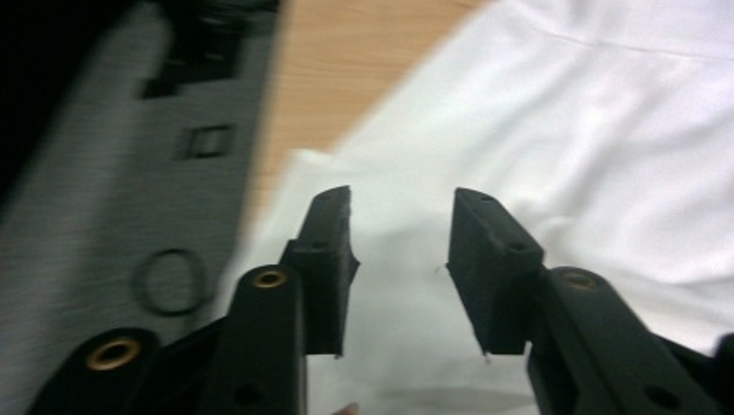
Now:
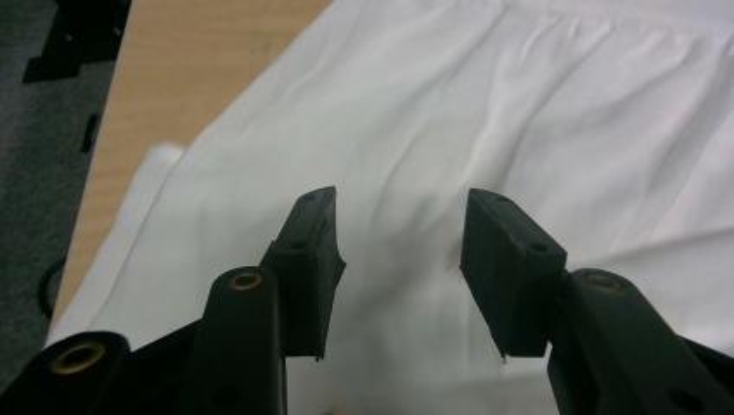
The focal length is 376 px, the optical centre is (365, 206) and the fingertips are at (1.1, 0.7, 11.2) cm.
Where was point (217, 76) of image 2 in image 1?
[351, 97]
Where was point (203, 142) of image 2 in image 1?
[344, 150]
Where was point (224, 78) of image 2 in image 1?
[357, 99]
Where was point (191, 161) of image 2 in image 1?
[331, 165]
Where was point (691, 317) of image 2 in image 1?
out of view
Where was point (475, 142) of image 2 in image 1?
[562, 160]
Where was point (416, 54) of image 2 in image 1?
[513, 81]
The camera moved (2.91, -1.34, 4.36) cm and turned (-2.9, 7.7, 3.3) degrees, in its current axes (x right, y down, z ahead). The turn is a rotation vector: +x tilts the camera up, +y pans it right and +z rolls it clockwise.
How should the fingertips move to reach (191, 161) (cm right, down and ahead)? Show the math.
Match in image 1: (331, 165)
Lens distortion: small
Corrected for the turn = (331, 165) rotated by (2.9, -7.7, -3.3) degrees = (276, 148)
Parallax in x = 276 - 191 = 85 px
Pixels from centre = 276 - 365 = -89 px
Depth = (focal length * move right - pixels from centre * move ahead) / parallax = (376 * 2.91 - (-89) * 4.36) / 85 = (1094.16 - (-388.04)) / 85 = 1482.2 / 85 = 17.4 cm
Right of the camera = (x - centre x) * depth / focal length = (191 - 365) * 17.4 / 376 = -8.1 cm
Down from the camera = (y - centre y) * depth / focal length = (161 - 206) * 17.4 / 376 = -2.1 cm
Offset = (right, down, depth) - fingertips = (-8.1, -2.1, 17.4) - (1.1, 0.7, 11.2) = (-9.2, -2.8, 6.2) cm
Is that point where the fingertips would close? no
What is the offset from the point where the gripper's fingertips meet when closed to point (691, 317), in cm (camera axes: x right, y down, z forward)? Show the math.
Match in image 1: out of view, so can't triangulate
Depth by eye: about 14.7 cm
Right of the camera: about 12.9 cm
Down from the camera: about 4.4 cm
Offset = (right, down, depth) - fingertips = (12.9, 4.4, 14.7) - (1.1, 0.7, 11.2) = (11.8, 3.7, 3.5) cm
Is that point where the fingertips would close? no
